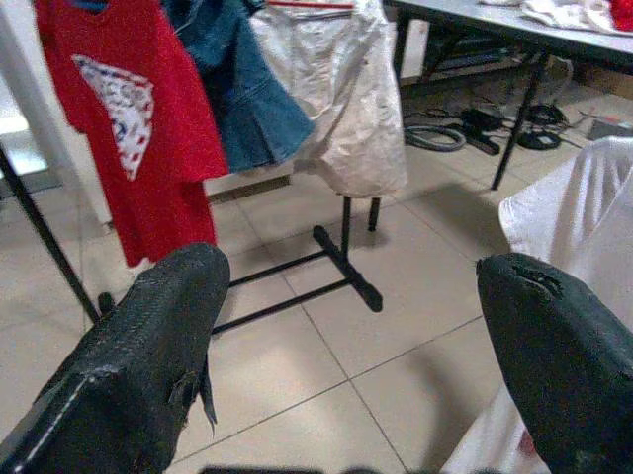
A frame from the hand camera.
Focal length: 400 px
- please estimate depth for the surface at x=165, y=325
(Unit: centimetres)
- 6.7 centimetres
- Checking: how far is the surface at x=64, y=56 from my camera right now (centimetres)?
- 62.4 centimetres
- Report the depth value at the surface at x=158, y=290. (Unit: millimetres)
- 72 millimetres
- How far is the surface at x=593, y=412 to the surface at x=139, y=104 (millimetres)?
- 696 millimetres
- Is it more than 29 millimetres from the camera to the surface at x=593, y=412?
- yep
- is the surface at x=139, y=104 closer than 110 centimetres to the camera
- yep
